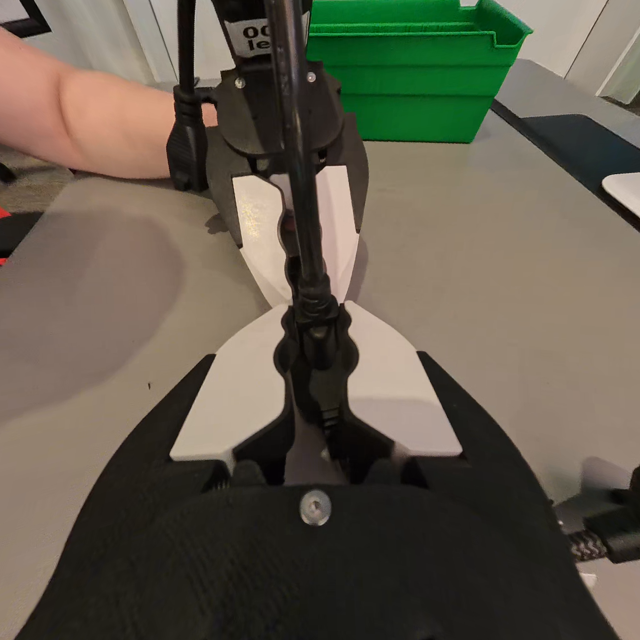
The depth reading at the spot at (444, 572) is 4.2 centimetres.
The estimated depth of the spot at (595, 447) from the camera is 14.8 centimetres.
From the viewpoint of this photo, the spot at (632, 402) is 16.1 centimetres away.
